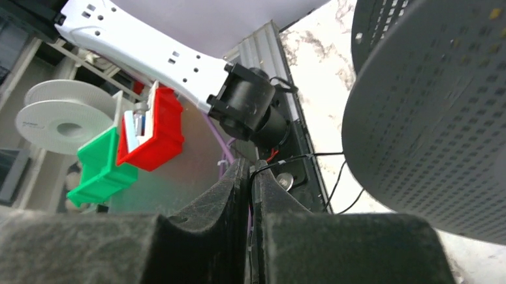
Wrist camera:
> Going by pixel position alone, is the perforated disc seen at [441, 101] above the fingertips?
Yes.
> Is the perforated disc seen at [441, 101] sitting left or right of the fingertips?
Going by the photo, right.
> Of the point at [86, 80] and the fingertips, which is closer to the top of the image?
The point at [86, 80] is closer to the top edge than the fingertips.
